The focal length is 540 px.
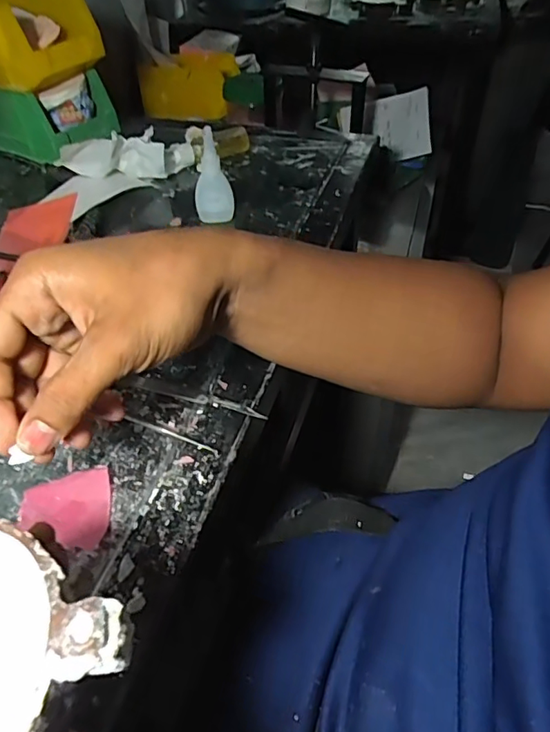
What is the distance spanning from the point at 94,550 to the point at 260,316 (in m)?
0.149

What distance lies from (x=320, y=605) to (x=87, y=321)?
202mm

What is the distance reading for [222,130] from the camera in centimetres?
62.2

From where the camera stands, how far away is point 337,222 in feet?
1.647

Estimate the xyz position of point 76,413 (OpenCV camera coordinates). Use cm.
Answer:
(-8.9, 2.1, 23.8)

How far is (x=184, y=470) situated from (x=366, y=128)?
75.2 centimetres

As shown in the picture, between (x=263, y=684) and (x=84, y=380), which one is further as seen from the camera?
(x=263, y=684)

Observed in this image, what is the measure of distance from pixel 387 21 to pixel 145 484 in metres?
0.992

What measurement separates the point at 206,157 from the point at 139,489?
0.297m

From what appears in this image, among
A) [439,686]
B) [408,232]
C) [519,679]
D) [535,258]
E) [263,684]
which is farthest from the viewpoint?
[535,258]

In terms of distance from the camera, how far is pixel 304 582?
323 millimetres

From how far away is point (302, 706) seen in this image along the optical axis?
277 mm

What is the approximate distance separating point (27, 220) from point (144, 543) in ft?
1.214

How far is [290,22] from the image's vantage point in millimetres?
968

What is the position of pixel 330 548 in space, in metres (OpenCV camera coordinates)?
(0.033, 0.110, 0.336)

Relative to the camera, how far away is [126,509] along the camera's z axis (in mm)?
296

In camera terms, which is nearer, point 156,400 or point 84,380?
point 84,380

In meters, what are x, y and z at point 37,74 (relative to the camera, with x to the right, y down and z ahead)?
(-0.244, -0.300, 0.527)

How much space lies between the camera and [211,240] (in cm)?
26.0

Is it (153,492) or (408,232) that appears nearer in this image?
(153,492)

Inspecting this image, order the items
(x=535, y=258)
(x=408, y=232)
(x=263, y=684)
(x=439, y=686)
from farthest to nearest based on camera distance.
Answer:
1. (x=535, y=258)
2. (x=408, y=232)
3. (x=263, y=684)
4. (x=439, y=686)

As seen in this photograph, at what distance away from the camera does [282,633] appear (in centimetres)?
30.3

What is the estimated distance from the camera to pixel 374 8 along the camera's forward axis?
36.90 inches
